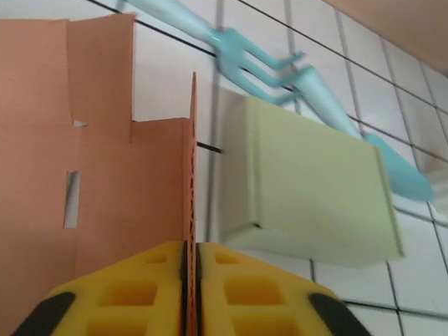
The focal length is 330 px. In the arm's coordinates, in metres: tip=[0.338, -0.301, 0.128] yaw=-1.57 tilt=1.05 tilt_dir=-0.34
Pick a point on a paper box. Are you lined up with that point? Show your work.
Paper box: pixel (22, 144)
Spot straight below the gripper: (85, 285)
Error right in the picture ≈ -0.050 m
Error up in the picture ≈ 0.078 m
Picture right, in the arm's axes = (cos(yaw), sin(yaw)) = (cos(-1.57), sin(-1.57)) = (0.001, -1.000)
Picture up, in the arm's axes = (-sin(yaw), cos(yaw)) = (1.000, 0.001)
Move = error right × picture right + error up × picture up = -0.050 × (0.001, -1.000) + 0.078 × (1.000, 0.001) = (0.078, 0.050) m
Goal = tip + move = (0.338, -0.301) + (0.078, 0.050) = (0.416, -0.251) m
Distance to move = √(0.078² + 0.050²) = 0.093 m
Lined up (within 0.02 m)? 0.093 ≥ 0.02, so no
